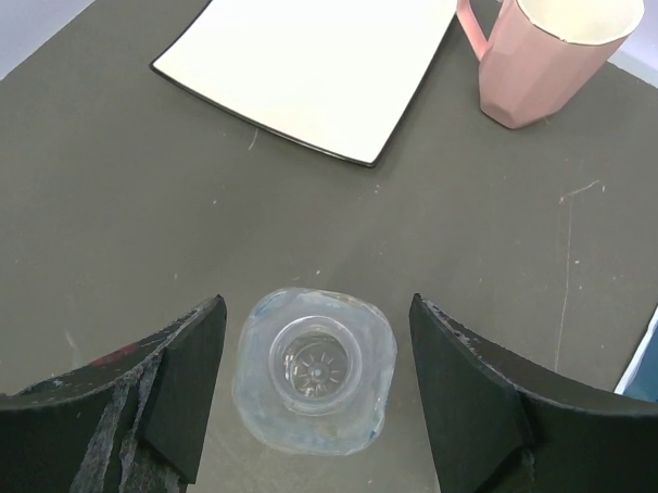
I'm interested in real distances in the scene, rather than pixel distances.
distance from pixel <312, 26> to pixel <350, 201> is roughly 17.3 centimetres
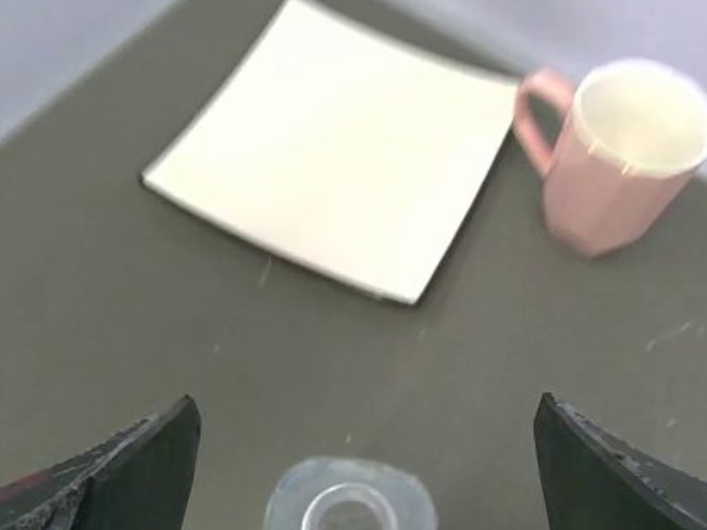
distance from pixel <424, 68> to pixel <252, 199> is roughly 17.7 centimetres
